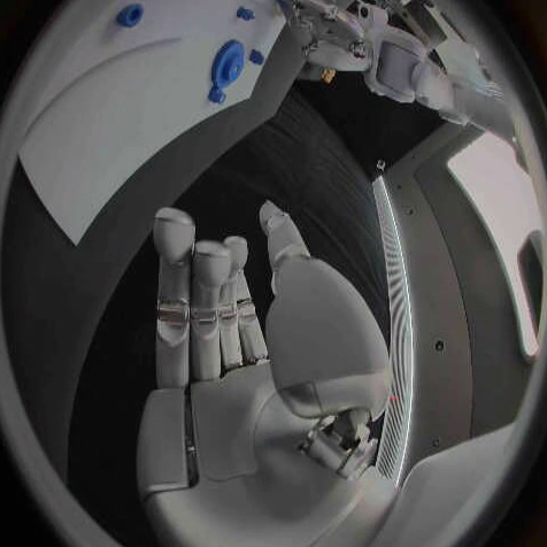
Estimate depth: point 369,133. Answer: Point 369,133 sits about 1914 mm away.
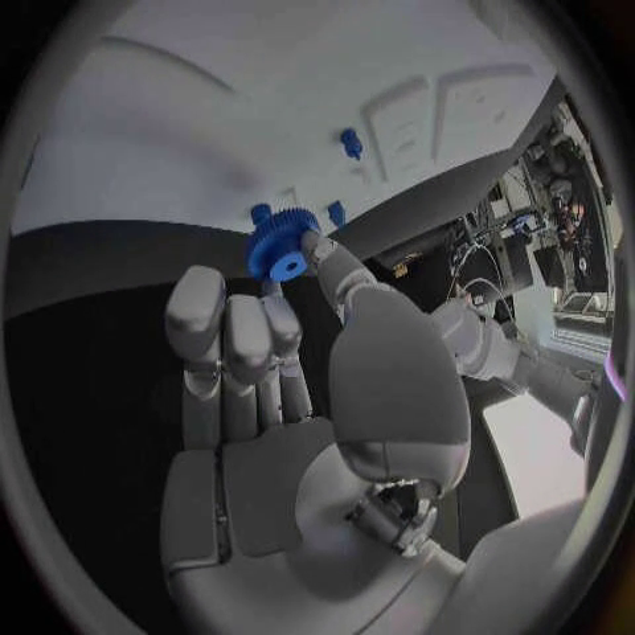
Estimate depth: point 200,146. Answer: Point 200,146 sits about 79 mm away.
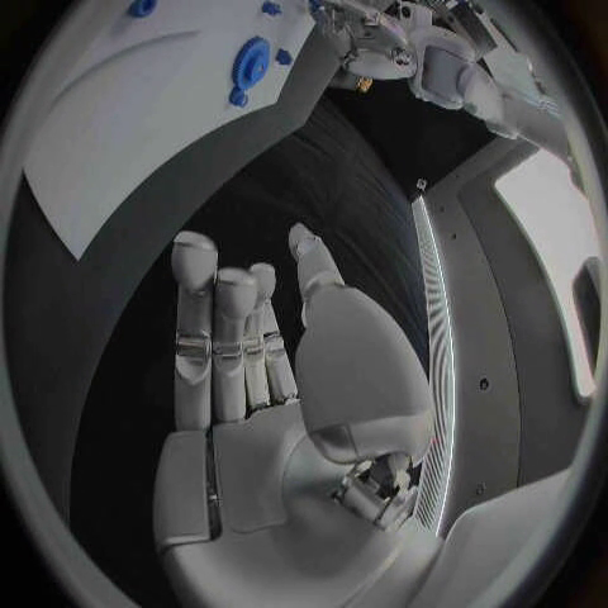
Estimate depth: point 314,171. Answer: Point 314,171 sits about 1120 mm away.
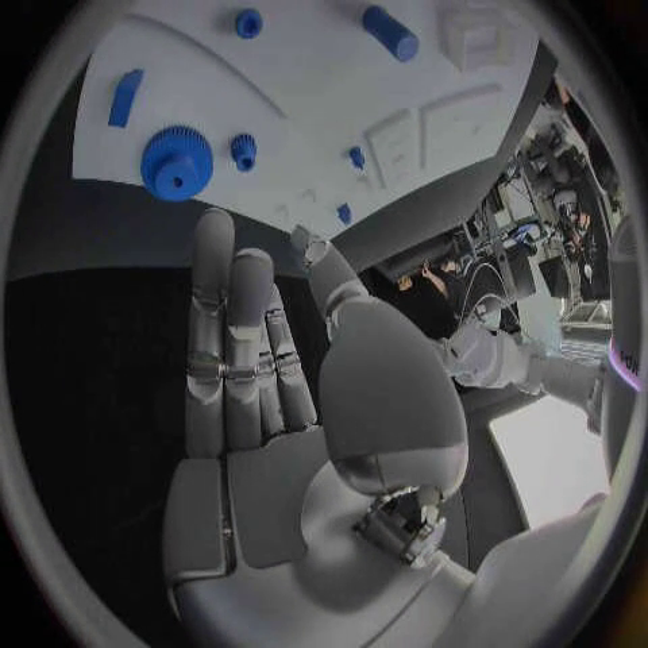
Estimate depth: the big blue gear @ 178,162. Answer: The big blue gear @ 178,162 sits about 87 mm away.
